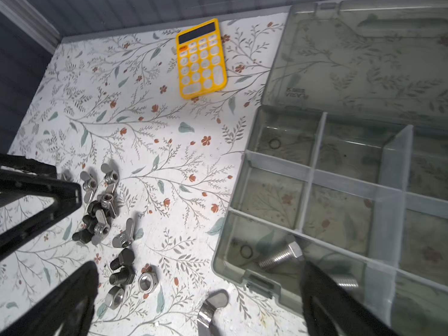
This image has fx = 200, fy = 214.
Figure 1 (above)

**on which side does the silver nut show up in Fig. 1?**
Left

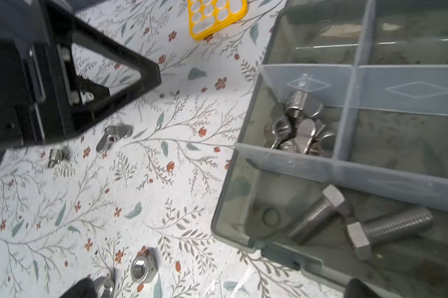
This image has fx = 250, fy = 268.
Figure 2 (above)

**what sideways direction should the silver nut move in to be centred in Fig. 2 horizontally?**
Left

